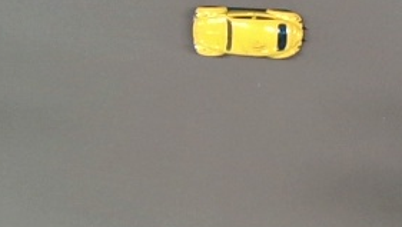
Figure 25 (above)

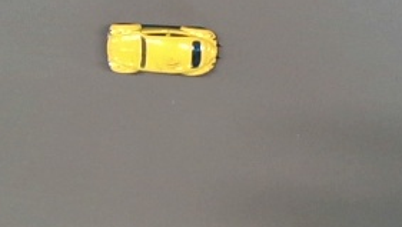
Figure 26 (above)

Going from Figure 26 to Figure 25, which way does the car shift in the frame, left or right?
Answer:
right
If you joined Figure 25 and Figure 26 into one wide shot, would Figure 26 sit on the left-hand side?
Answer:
no
